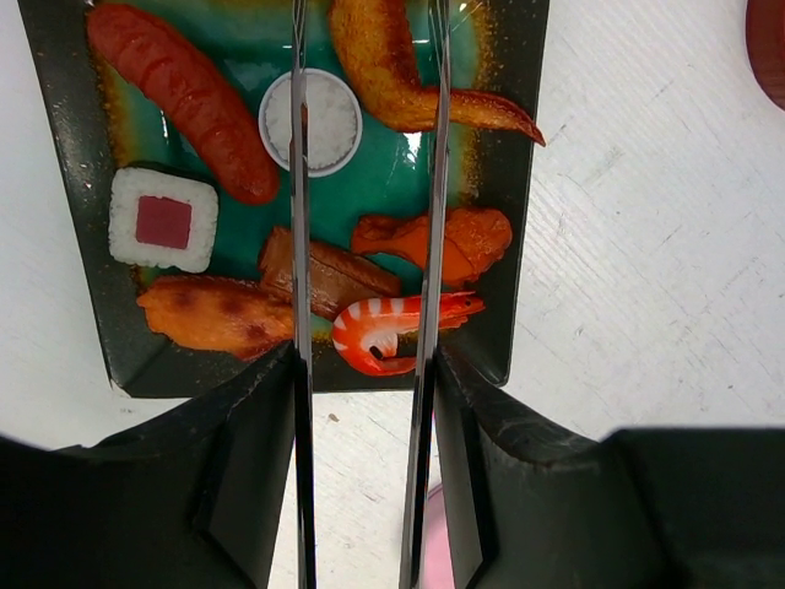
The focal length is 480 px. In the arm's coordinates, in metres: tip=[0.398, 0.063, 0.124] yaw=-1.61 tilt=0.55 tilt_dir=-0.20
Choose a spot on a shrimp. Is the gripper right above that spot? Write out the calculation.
Shrimp: at (369, 325)
Where the gripper would land: (355, 273)
Offset right in the picture ~ 0.006 m
Offset up in the picture ~ -0.022 m
Picture right, in the arm's axes = (cos(yaw), sin(yaw)) = (cos(-1.61), sin(-1.61)) = (-0.039, -0.999)
Picture up, in the arm's axes = (-sin(yaw), cos(yaw)) = (0.999, -0.039)
Move = offset right * picture right + offset up * picture up = 0.006 * (-0.039, -0.999) + (-0.022) * (0.999, -0.039) = (-0.022, -0.005) m
New position = tip + move = (0.398, 0.063) + (-0.022, -0.005) = (0.376, 0.058) m
Distance to move = sqrt((-0.022)**2 + (-0.005)**2) = 0.023 m
Lined up (within 0.02 m)? 0.023 >= 0.02, so no
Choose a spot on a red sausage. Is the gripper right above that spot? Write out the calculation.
Red sausage: at (142, 48)
Where the gripper would land: (355, 273)
Offset right in the picture ~ -0.080 m
Offset up in the picture ~ 0.095 m
Picture right, in the arm's axes = (cos(yaw), sin(yaw)) = (cos(-1.61), sin(-1.61)) = (-0.039, -0.999)
Picture up, in the arm's axes = (-sin(yaw), cos(yaw)) = (0.999, -0.039)
Move = offset right * picture right + offset up * picture up = -0.080 * (-0.039, -0.999) + 0.095 * (0.999, -0.039) = (0.098, 0.076) m
New position = tip + move = (0.398, 0.063) + (0.098, 0.076) = (0.496, 0.139) m
Distance to move = sqrt(0.098**2 + 0.076**2) = 0.124 m
Lined up (within 0.02 m)? 0.124 >= 0.02, so no
